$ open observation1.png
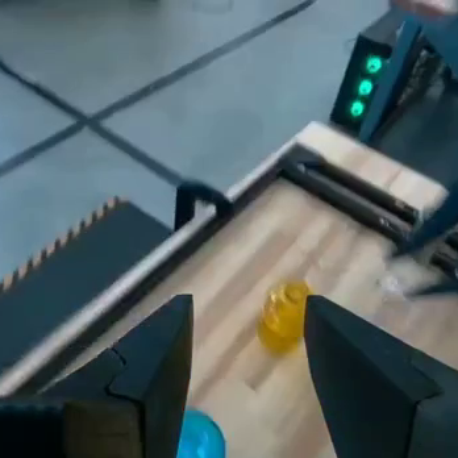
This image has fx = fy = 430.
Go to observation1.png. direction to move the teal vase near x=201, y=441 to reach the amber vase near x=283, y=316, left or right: right
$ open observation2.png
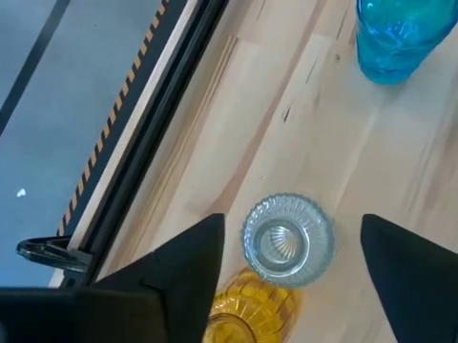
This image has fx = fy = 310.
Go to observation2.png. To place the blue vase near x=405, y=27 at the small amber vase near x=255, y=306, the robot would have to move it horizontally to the left in the image.
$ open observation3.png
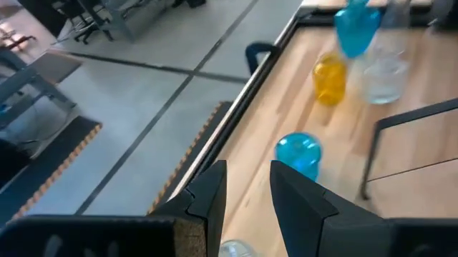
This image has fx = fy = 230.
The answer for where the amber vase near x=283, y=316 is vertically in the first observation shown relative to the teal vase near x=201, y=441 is up.
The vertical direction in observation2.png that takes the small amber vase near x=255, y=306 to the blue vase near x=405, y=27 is up.
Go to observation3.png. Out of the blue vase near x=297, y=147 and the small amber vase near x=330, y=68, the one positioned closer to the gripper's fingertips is the blue vase.
